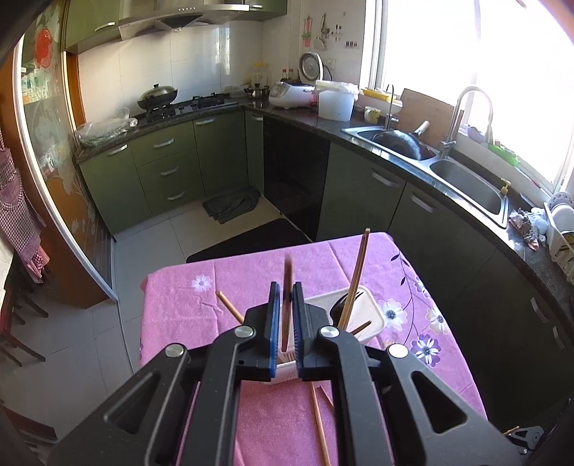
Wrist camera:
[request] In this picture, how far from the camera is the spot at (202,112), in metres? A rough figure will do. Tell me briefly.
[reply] Relative to the camera, the spot at (202,112) sits at a depth of 1.28 metres.
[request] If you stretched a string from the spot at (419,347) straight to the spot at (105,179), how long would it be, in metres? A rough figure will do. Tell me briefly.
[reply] The distance separating the spot at (419,347) and the spot at (105,179) is roughly 1.78 metres.
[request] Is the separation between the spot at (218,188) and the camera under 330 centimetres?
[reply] Yes
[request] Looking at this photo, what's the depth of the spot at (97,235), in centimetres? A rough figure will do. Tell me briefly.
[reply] The range from the camera to the spot at (97,235) is 112 centimetres.
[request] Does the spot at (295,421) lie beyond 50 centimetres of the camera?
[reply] No
